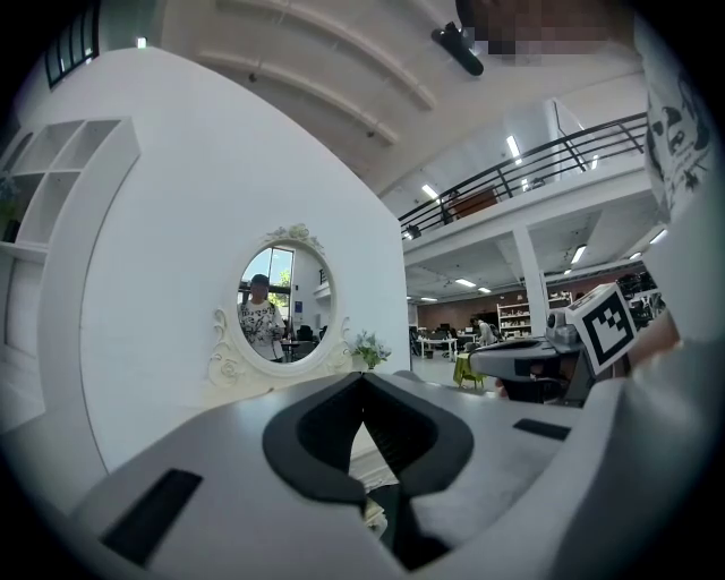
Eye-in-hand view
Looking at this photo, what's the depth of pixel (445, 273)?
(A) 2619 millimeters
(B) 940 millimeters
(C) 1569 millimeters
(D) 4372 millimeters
(D)
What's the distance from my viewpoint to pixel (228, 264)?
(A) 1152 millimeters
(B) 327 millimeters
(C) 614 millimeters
(C)
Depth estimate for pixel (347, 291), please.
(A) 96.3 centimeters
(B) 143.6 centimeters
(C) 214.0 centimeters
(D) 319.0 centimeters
(A)
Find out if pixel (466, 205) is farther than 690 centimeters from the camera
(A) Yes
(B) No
(B)
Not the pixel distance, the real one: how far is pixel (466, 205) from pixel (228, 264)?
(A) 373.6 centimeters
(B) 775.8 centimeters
(A)
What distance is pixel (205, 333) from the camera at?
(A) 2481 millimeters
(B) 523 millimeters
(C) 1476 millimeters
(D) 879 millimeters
(B)
